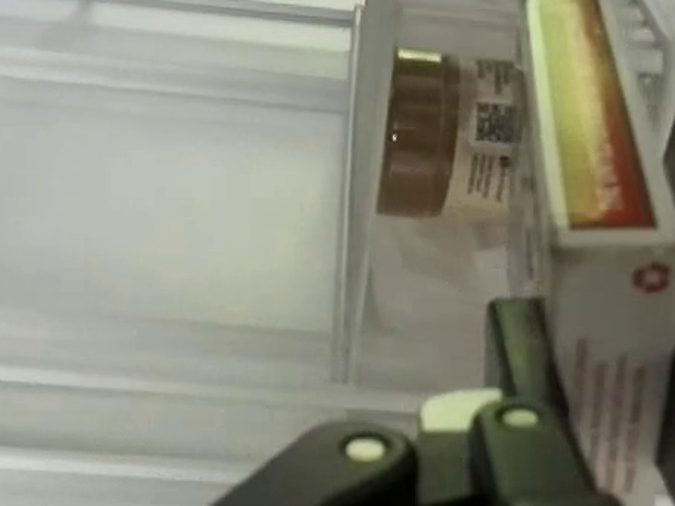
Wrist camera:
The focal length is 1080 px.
camera-to-spot at pixel 250,185 distance:
41.9 centimeters
depth excess of the spot at pixel 225,33 over the spot at pixel 305,291:
14.9 centimeters
the spot at pixel 563,182 or the spot at pixel 312,474 nearer camera:
The spot at pixel 312,474
the spot at pixel 79,211 distance from the spot at pixel 312,474:
29.6 centimeters
closest between the spot at pixel 79,211 and the spot at pixel 104,422:
The spot at pixel 104,422
the spot at pixel 250,185 ↔ the spot at pixel 225,33 distance:
12.8 centimeters
